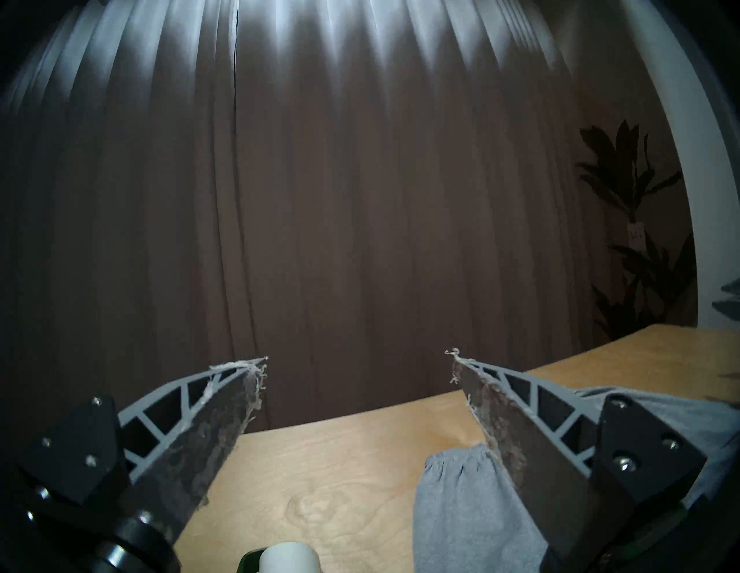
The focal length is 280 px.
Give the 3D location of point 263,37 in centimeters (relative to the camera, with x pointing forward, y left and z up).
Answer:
(103.8, 44.4, 107.5)

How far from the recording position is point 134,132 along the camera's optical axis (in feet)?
2.970

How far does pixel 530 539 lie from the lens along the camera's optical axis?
17.3 centimetres

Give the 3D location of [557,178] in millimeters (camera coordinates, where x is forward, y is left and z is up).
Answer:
(1277, -951, 527)

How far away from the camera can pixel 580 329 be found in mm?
1286

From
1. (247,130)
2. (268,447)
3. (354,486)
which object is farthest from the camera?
(247,130)

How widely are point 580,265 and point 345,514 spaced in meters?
1.549

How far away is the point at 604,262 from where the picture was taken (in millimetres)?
1359

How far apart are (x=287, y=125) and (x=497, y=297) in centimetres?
112.3

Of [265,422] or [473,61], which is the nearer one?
[265,422]

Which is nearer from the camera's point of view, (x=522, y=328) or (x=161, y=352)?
(x=161, y=352)

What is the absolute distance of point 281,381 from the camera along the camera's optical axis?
3.340 feet

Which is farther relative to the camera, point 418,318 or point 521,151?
point 521,151

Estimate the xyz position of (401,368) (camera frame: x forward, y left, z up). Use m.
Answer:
(1.140, -0.147, -0.342)

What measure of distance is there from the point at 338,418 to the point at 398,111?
122.7 cm

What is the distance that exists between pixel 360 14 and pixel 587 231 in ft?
5.143

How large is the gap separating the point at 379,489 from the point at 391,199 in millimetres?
1044

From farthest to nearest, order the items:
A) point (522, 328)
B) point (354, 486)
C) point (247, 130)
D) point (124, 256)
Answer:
point (522, 328), point (247, 130), point (124, 256), point (354, 486)

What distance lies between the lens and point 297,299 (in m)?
1.046

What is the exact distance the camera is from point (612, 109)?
1.289 m

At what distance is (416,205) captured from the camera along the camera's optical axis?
1159 millimetres

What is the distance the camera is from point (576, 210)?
130.6 centimetres

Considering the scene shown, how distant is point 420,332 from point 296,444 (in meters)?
0.843
